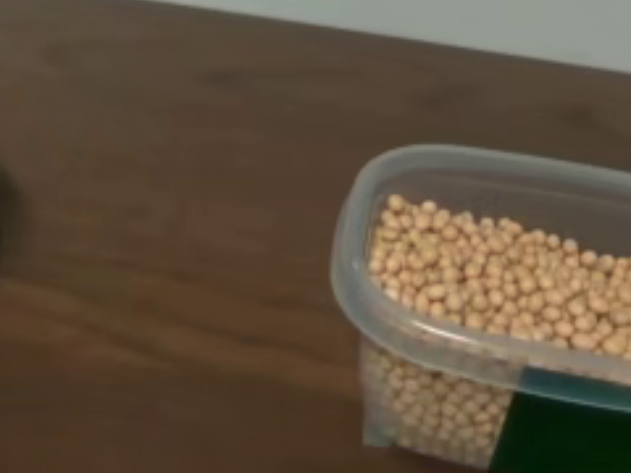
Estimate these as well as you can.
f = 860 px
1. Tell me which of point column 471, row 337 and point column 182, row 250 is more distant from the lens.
point column 182, row 250
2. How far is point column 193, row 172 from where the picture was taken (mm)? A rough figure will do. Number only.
436
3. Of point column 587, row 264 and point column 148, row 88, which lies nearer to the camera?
point column 587, row 264
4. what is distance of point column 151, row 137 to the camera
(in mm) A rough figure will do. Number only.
459
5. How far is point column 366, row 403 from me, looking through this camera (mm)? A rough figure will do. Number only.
306
